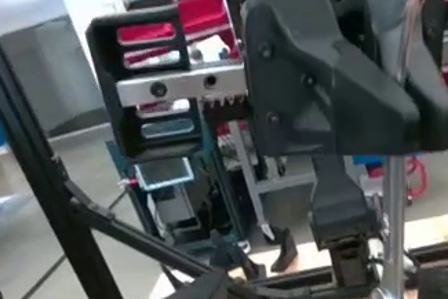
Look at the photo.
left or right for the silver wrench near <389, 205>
Right

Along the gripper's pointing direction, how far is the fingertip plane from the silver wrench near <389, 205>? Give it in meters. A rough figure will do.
About 0.03 m

